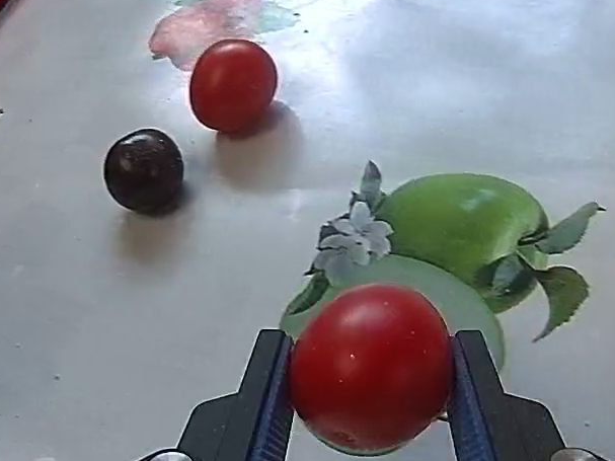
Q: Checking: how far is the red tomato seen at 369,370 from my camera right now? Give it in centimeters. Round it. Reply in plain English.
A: The z-distance from the camera to the red tomato seen at 369,370 is 10 centimeters.
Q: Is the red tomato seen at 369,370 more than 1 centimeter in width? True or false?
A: true
